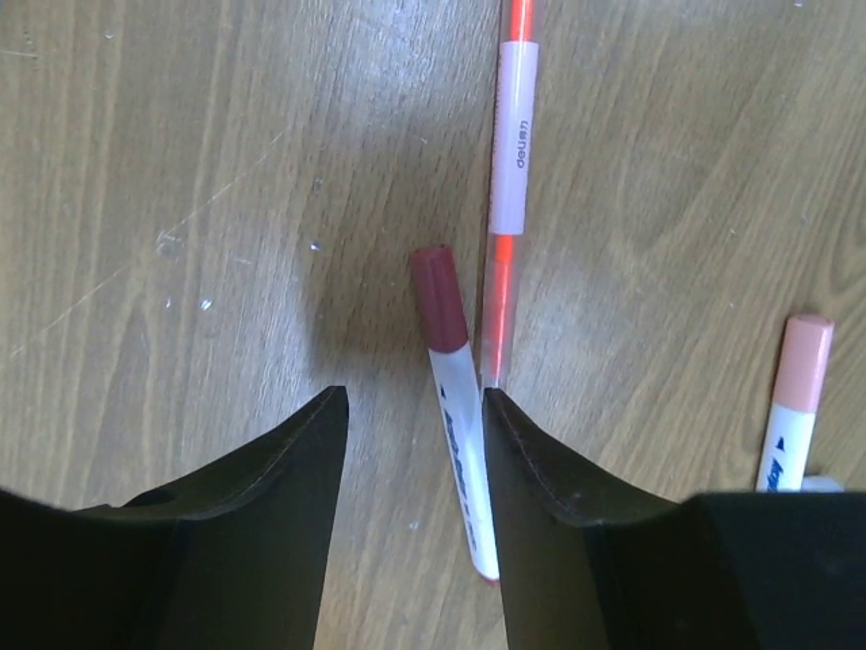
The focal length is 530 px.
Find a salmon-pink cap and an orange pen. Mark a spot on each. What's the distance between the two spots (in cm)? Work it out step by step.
Salmon-pink cap: at (799, 379), depth ~ 16.9 cm
Orange pen: at (518, 48), depth ~ 13.5 cm
Difference in the image plane ~ 13.0 cm
Depth difference = 16.9 - 13.5 = 3.4 cm
Total distance = sqrt(difference in the image plane**2 + depth difference**2) = sqrt(13.0**2 + 3.4**2) = 13.4 cm
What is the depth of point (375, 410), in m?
0.174
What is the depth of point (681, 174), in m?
0.153
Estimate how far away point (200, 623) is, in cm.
6.3
